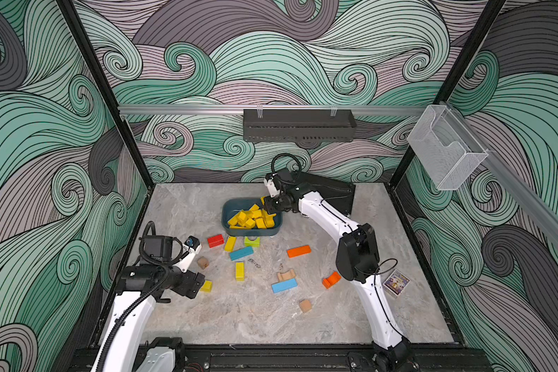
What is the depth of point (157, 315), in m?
0.851
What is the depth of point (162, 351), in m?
0.625
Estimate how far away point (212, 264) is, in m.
0.965
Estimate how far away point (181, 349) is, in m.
0.667
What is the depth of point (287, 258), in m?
0.987
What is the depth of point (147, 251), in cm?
57.9
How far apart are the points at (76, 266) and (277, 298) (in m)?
0.642
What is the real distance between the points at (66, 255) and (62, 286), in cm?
8.5
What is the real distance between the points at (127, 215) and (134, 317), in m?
0.726
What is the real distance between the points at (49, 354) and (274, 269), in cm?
68.9
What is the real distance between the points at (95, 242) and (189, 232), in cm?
33.2
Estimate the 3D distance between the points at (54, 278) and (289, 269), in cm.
71.1
